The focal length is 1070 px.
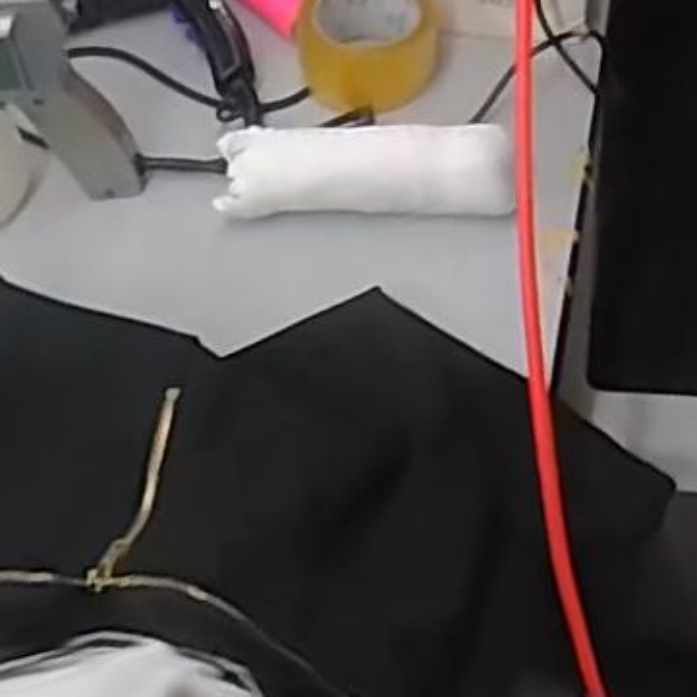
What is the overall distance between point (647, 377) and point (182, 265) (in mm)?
387

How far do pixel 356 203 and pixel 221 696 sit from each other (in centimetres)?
37.3

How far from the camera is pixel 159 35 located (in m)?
0.877

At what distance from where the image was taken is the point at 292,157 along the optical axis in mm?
740

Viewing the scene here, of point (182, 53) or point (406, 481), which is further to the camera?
point (182, 53)

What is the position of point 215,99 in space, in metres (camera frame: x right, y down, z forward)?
(-0.103, -0.193, 0.837)

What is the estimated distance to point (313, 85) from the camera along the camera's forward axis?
83.0cm

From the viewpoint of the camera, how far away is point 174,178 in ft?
2.640

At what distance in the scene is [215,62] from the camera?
33.43 inches

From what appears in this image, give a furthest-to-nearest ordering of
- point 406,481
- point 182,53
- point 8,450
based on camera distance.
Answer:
point 182,53, point 8,450, point 406,481

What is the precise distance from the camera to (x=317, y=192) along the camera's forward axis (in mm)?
741

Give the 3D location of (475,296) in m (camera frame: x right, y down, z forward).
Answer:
(0.083, -0.034, 0.699)

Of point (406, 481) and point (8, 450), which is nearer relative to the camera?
point (406, 481)

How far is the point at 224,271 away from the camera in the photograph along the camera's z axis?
0.739 m

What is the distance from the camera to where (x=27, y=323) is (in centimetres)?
66.9

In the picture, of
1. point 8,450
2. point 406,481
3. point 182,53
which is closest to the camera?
point 406,481

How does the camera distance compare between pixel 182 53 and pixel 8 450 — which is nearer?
pixel 8 450

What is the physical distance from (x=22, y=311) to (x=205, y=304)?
0.109m

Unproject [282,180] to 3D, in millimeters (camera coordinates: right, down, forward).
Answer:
(-45, -116, 743)

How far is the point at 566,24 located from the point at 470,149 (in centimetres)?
19.1

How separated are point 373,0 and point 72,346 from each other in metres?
0.378

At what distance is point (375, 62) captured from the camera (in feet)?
2.674

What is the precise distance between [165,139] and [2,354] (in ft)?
0.772
